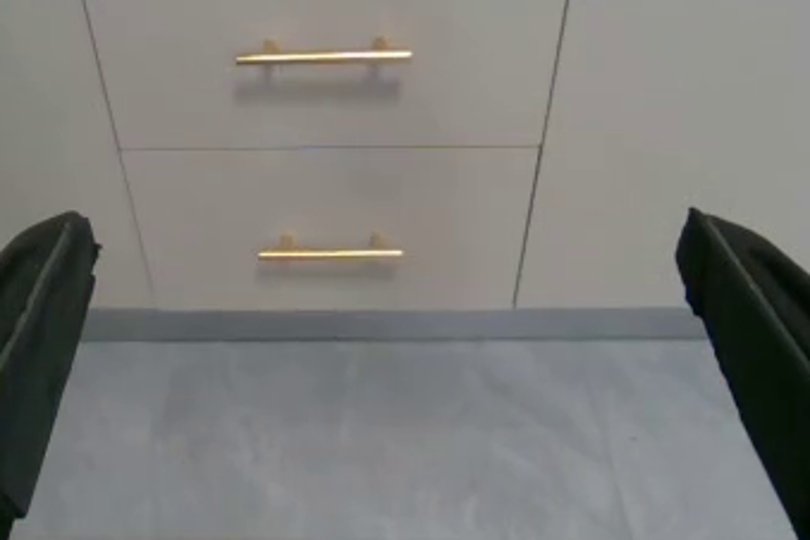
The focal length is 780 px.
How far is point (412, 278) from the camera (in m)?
0.921
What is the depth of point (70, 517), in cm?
82.2
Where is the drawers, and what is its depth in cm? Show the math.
Pixel: (326, 29)
Edges: (96, 27), (555, 27)
Apparent size = 555 − 96 = 459 px
Physical size ≈ 41.3 cm
Depth = focal length × physical size / apparent size = 780 × 41.3 / 459 = 70.2 cm
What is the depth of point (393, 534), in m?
0.808
